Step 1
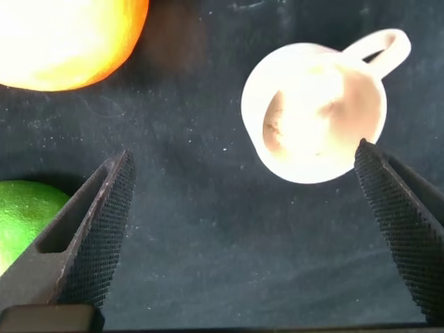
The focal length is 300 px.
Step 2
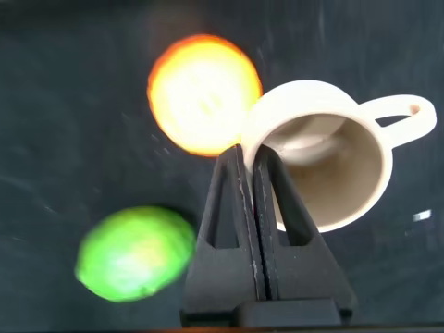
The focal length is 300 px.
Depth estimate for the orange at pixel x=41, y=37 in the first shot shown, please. about 8.1 centimetres
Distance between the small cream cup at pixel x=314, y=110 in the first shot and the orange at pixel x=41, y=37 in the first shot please about 11.0 centimetres
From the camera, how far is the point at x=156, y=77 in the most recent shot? about 18.4 centimetres
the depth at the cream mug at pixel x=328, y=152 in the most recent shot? about 13.0 centimetres
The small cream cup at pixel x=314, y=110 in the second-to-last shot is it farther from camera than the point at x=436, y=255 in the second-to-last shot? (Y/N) Y
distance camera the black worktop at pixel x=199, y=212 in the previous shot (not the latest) about 17.5 centimetres
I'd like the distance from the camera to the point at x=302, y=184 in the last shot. about 13.2 centimetres
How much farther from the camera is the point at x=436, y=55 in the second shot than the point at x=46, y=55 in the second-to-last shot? 17.1 centimetres
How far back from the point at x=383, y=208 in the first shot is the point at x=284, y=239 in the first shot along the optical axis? about 9.3 centimetres
